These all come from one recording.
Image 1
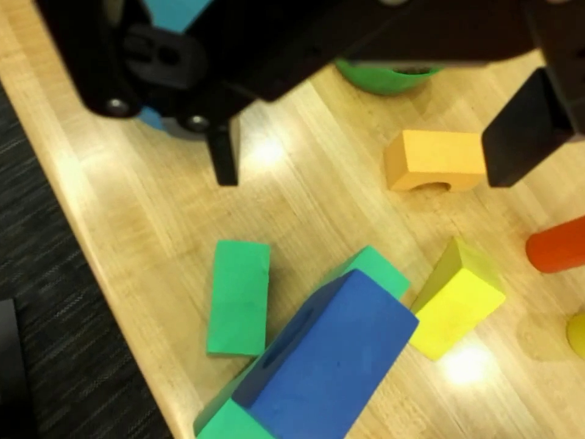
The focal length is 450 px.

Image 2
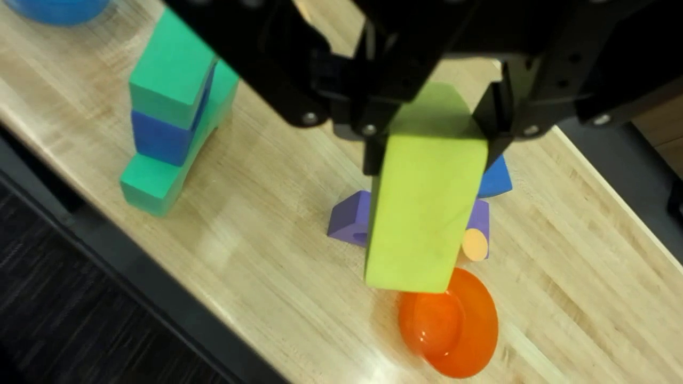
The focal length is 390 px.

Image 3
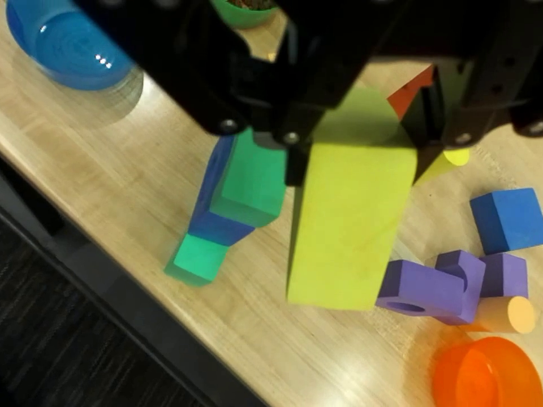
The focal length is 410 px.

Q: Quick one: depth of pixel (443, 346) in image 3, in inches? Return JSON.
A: {"estimate_in": 16}
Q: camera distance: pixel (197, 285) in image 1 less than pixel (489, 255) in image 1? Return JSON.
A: {"estimate": true}
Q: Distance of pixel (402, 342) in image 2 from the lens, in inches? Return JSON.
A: {"estimate_in": 15}
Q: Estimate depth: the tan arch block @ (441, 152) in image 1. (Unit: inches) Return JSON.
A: {"estimate_in": 13}
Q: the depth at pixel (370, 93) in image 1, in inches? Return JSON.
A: {"estimate_in": 15}
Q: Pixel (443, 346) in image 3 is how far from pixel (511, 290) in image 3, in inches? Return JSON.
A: {"estimate_in": 3}
